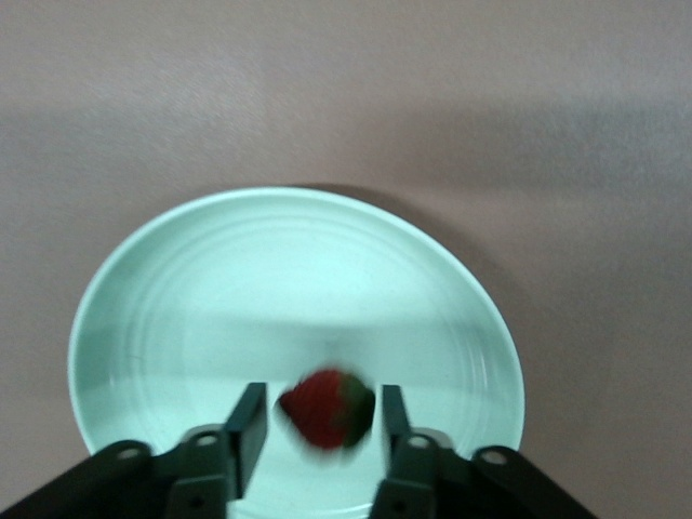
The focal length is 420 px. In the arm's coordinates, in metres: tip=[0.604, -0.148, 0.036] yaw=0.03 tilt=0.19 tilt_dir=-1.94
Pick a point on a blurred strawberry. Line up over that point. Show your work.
Blurred strawberry: pixel (324, 409)
Going straight down, the gripper lands at: (323, 422)
Offset right in the image ≈ 0.000 m
Offset up in the image ≈ 0.006 m
Image right, in the arm's axes = (cos(yaw), sin(yaw)) = (cos(0.03), sin(0.03)) = (1.000, 0.030)
Image up, in the arm's axes = (-sin(yaw), cos(yaw)) = (-0.030, 1.000)
Move = offset right × image right + offset up × image up = 0.000 × (1.000, 0.030) + 0.006 × (-0.030, 1.000) = (0.000, 0.006) m
Target = tip + move = (0.604, -0.148) + (0.000, 0.006) = (0.604, -0.142) m
Length of the move = √(0.000² + 0.006²) = 0.006 m
Lined up already (within 0.02 m)? 0.006 < 0.02, so yes
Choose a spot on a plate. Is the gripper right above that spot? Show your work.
Plate: pixel (271, 281)
Going straight down, the gripper lands at: (323, 422)
Offset right in the image ≈ -0.027 m
Offset up in the image ≈ 0.047 m
Image right, in the arm's axes = (cos(yaw), sin(yaw)) = (cos(0.03), sin(0.03)) = (1.000, 0.030)
Image up, in the arm's axes = (-sin(yaw), cos(yaw)) = (-0.030, 1.000)
Move = offset right × image right + offset up × image up = -0.027 × (1.000, 0.030) + 0.047 × (-0.030, 1.000) = (-0.028, 0.046) m
Target = tip + move = (0.604, -0.148) + (-0.028, 0.046) = (0.576, -0.102) m
Length of the move = √((-0.028)² + 0.046²) = 0.054 m
Lined up (within 0.02 m)? 0.054 ≥ 0.02, so no
